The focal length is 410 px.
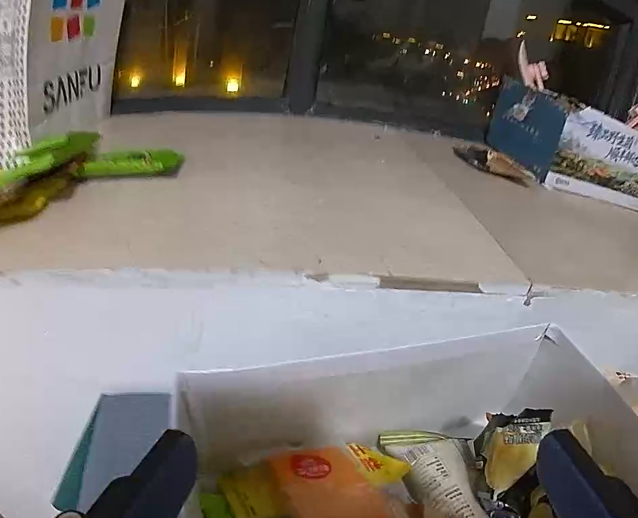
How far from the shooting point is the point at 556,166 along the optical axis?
23.13 inches

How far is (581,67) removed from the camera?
0.737 metres

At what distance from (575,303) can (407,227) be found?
0.180 meters

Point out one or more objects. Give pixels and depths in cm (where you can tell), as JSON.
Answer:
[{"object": "cream packet", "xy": [466, 514], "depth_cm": 21.6}, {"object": "window ledge", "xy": [277, 198]}, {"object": "white box", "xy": [365, 379], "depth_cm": 25.5}, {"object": "SANFU paper bag", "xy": [49, 23]}, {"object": "printed carton", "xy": [607, 158], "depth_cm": 58.0}]

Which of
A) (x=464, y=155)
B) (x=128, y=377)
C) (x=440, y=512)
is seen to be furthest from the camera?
(x=464, y=155)

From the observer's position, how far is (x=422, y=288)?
0.310 meters

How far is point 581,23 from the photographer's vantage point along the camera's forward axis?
2.229 feet

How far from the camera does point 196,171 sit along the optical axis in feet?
1.481

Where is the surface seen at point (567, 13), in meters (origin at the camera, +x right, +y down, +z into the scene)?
(0.510, -0.566, 0.670)

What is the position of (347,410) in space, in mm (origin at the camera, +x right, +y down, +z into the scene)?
(18, 102, 266)

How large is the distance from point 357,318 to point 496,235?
0.631ft

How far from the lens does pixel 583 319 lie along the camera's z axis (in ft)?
1.144

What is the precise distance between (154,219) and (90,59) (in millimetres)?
449

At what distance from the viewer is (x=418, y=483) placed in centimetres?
25.4

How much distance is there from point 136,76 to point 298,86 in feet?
1.054

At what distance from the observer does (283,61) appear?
720 mm

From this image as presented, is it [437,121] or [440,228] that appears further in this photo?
[437,121]

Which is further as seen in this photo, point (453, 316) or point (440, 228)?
point (440, 228)
